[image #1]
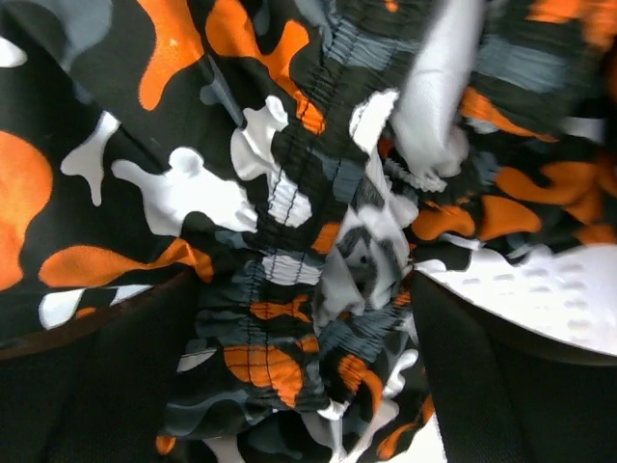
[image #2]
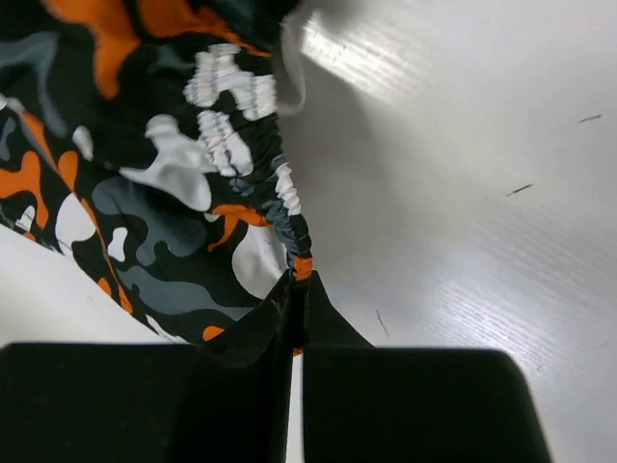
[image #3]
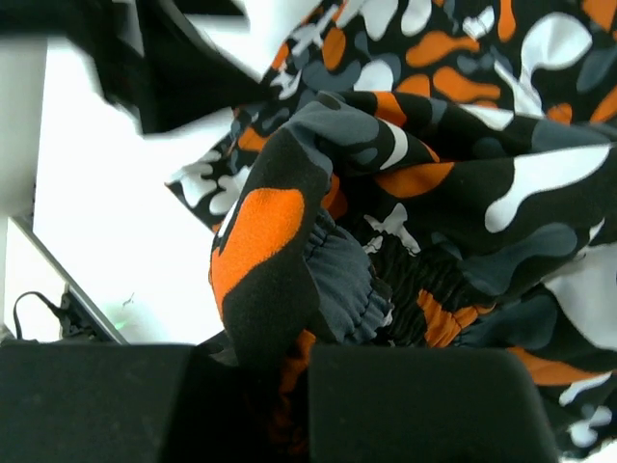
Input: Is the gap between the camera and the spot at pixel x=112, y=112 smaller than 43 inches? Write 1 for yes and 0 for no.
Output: 1
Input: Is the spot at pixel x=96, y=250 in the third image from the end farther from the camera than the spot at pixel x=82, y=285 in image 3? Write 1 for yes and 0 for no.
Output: 0
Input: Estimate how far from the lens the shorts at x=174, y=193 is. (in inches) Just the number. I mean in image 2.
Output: 6.2
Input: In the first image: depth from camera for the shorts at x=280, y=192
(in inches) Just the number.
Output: 4.6
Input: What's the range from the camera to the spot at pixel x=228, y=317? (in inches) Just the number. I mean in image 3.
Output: 3.0
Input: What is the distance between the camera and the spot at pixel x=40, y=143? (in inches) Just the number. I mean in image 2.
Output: 7.2
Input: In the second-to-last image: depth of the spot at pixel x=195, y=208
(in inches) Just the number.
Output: 6.3
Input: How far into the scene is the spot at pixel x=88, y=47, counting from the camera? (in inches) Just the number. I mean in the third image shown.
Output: 7.0
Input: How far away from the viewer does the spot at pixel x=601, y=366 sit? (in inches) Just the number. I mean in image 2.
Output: 7.0
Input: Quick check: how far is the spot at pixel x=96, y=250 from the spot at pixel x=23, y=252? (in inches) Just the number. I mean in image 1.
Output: 0.8
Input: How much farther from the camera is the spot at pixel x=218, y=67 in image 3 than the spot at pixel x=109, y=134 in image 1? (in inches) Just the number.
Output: 3.6
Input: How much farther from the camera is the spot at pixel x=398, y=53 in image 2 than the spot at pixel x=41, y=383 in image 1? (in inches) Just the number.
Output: 3.7
